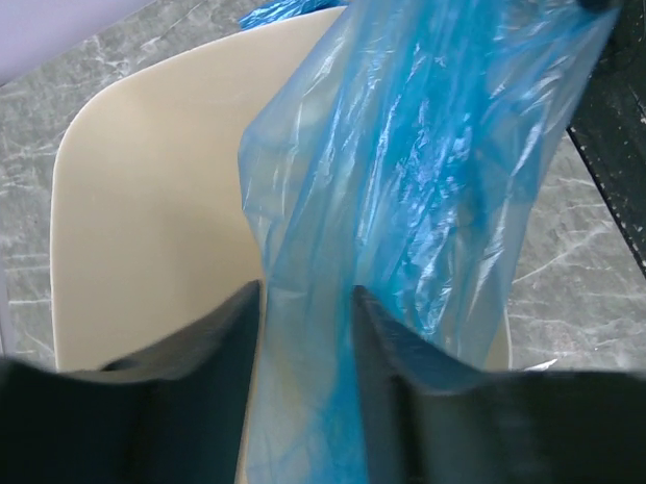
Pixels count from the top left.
**What's the distance from my viewpoint to the spot at pixel (609, 141) in mm?**
391 mm

**The spot at pixel (281, 412) is how far from the camera in mm?**
152 mm

**Less than 210 mm from the camera: is that where the spot at pixel (216, 357) is?**
yes

**Can you estimate how far the spot at pixel (315, 462) is from the spot at pixel (216, 357) in mm?**
87 mm

**Q: distance between the spot at pixel (281, 412) and the spot at pixel (299, 354) in mm?**
23 mm

**how far is it the spot at pixel (380, 266) to the spot at pixel (609, 141)
Give it in mm.**
367 mm

